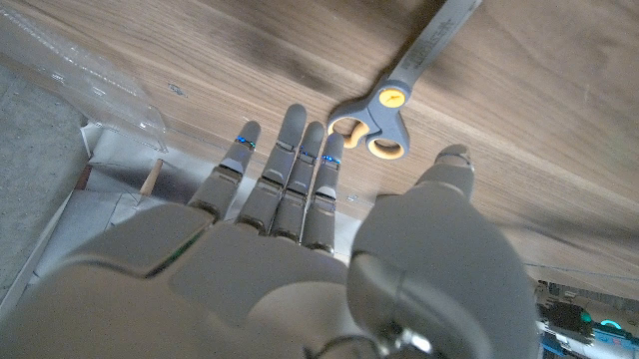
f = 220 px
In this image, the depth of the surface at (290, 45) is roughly 15.7 cm.
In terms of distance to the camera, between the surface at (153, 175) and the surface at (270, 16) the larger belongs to the surface at (153, 175).
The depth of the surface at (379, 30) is 12.4 cm.
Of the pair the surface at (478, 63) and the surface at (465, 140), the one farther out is the surface at (465, 140).
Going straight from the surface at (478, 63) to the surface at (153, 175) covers 84.1 cm.
